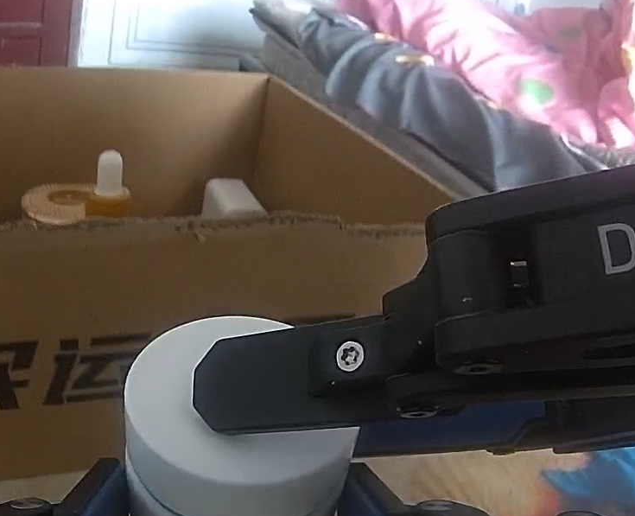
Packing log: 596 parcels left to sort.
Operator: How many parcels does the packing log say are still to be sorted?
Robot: There are 596 parcels left to sort.
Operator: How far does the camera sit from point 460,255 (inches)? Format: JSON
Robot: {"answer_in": 2.8}
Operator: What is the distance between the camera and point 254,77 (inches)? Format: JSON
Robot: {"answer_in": 15.8}
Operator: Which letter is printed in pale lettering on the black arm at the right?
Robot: The letter D
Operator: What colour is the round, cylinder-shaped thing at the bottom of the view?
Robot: White
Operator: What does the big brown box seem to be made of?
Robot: Corrugated cardboard
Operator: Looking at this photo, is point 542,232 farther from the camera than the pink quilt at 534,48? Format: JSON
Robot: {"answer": false}
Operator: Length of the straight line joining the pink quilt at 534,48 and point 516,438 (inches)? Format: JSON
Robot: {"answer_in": 36.0}
